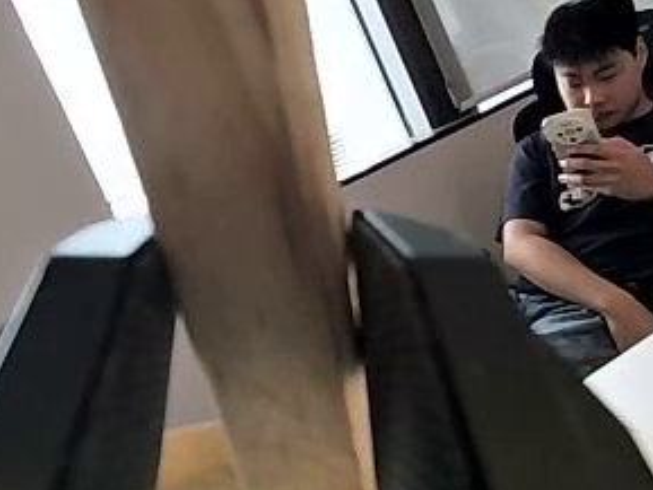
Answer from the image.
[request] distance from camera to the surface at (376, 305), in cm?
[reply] 8.4 centimeters
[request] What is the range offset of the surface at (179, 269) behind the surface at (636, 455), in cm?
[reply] 2.3 centimeters
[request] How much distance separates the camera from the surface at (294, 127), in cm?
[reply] 8.0 centimeters
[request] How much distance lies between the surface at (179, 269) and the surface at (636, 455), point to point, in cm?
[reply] 5.3 centimeters
